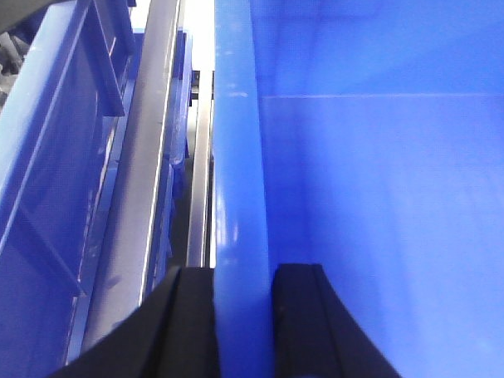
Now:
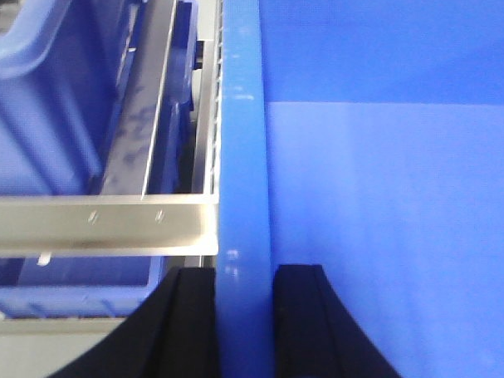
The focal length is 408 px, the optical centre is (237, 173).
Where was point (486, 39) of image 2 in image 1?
[477, 17]
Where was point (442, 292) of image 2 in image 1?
[434, 272]
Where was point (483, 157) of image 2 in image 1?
[474, 137]
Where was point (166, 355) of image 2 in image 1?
on the gripper
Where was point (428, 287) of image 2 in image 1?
[421, 267]
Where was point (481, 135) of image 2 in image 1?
[472, 115]
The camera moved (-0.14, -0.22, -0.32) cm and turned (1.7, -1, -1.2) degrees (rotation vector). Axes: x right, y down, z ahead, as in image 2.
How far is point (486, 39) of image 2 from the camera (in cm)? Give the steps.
In image 1: (477, 17)
Lens distortion: small
With the camera's turn undone = (477, 17) rotated by (-1.7, 1, 1.2) degrees = (487, 34)
Parallax in y = 34 − 39 = -5 px, too small to triangulate
Estimated depth ≈ 28.5 cm
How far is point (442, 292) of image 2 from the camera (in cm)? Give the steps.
In image 1: (434, 272)
Lens distortion: small
With the camera's turn undone = (434, 272) rotated by (-1.7, 1, 1.2) degrees = (442, 290)
Parallax in y = 290 − 292 = -2 px, too small to triangulate
Estimated depth ≈ 27.2 cm
